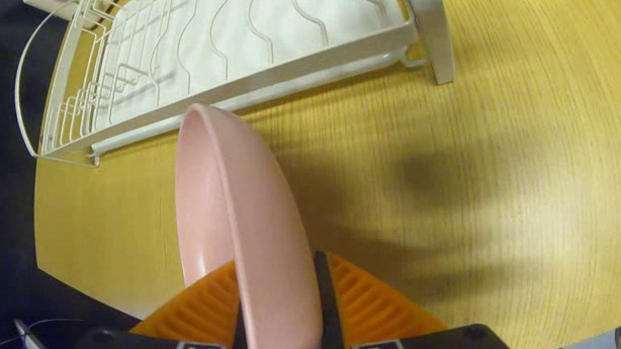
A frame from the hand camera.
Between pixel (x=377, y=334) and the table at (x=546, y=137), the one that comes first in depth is pixel (x=377, y=334).
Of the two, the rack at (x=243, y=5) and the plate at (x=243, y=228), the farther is the rack.
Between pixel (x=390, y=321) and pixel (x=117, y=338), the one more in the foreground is pixel (x=117, y=338).
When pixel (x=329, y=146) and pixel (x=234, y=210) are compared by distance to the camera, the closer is pixel (x=234, y=210).
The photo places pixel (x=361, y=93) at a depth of 21 cm.
